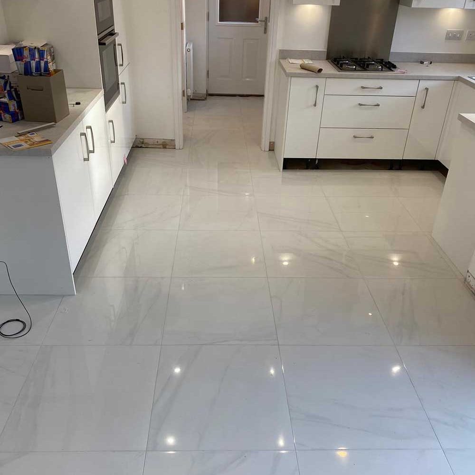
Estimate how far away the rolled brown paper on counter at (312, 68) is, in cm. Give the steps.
Edges: (300, 64), (322, 70)
Actual size: about 18.9 cm
Size in the image = sqrt((322 - 300)^2 + (70 - 64)^2) = 23 px
Focal length: about 470 px
Depth = focal length * actual size / size in the image = 470 * 18.9 / 23 = 386.2 cm
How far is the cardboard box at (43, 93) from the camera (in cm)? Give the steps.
Edges: (40, 75), (47, 122)
Actual size: about 24.3 cm
Size in the image = sqrt((47 - 40)^2 + (122 - 75)^2) = 48 px
Depth = focal length * actual size / size in the image = 470 * 24.3 / 48 = 237.9 cm
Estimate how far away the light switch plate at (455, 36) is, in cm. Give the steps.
Edges: (445, 35), (463, 35)
Actual size: about 16.2 cm
Size in the image = 463 - 445 = 18 px
Depth = focal length * actual size / size in the image = 470 * 16.2 / 18 = 423.0 cm
